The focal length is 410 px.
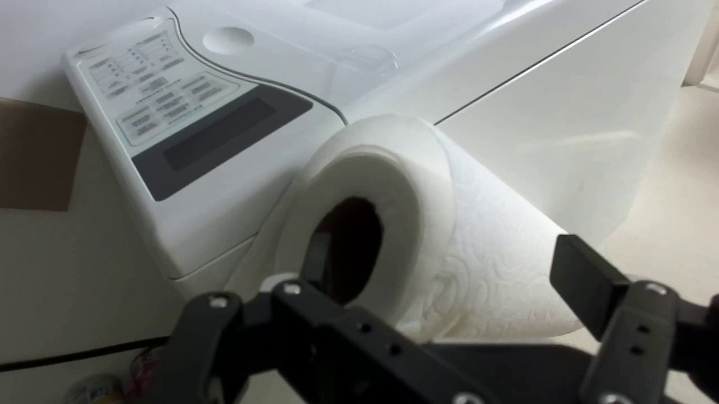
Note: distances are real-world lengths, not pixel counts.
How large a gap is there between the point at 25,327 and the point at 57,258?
0.10 metres

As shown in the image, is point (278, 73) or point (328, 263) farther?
point (278, 73)

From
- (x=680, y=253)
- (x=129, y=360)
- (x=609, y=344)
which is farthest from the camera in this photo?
(x=680, y=253)

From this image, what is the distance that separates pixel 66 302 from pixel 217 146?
0.42 meters

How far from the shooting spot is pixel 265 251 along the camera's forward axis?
7.64 inches

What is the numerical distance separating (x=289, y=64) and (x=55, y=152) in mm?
299

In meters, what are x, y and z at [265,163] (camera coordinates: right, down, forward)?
(-0.043, -0.018, 0.185)

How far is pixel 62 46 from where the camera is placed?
14.30 inches

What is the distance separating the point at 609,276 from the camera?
0.412 feet

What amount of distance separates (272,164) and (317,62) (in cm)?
8.4

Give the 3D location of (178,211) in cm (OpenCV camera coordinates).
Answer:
(-7.7, 0.3, 17.2)

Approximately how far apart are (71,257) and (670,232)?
0.86 metres

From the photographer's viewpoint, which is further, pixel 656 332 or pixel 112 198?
pixel 112 198

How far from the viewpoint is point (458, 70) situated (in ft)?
0.75

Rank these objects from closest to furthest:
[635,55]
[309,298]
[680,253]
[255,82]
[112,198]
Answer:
[309,298]
[255,82]
[635,55]
[112,198]
[680,253]

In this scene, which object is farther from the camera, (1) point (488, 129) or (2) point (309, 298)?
(1) point (488, 129)

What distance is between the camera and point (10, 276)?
0.43 meters

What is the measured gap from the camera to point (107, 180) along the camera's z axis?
17.38 inches

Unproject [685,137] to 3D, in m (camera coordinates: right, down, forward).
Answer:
(0.628, -0.128, 0.803)

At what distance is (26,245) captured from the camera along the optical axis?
1.396 ft

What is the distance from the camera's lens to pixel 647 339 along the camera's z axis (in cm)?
8.8

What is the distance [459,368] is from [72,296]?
1.780ft

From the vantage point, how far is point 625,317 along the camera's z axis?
0.312 feet
